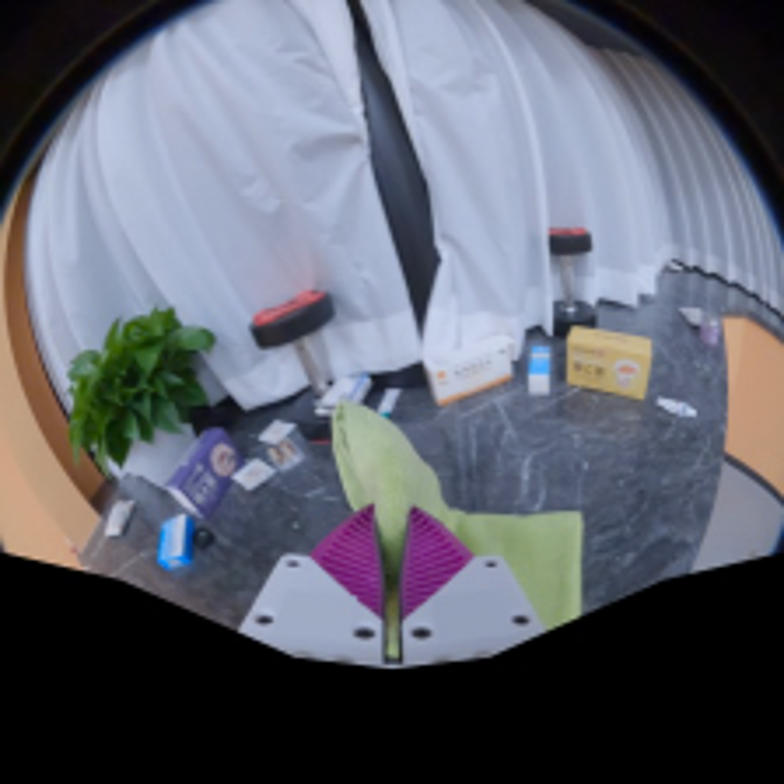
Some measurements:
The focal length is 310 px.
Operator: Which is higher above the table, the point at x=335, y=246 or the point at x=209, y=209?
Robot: The point at x=209, y=209
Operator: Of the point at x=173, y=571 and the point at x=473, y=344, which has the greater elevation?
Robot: The point at x=473, y=344
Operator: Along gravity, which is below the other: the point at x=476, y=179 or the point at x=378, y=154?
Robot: The point at x=476, y=179
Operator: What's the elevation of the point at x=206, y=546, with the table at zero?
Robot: 0.0 centimetres
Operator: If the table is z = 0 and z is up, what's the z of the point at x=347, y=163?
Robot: 47.5 centimetres
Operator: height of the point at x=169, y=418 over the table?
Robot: 17.7 centimetres
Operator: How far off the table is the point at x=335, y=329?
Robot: 16.8 centimetres
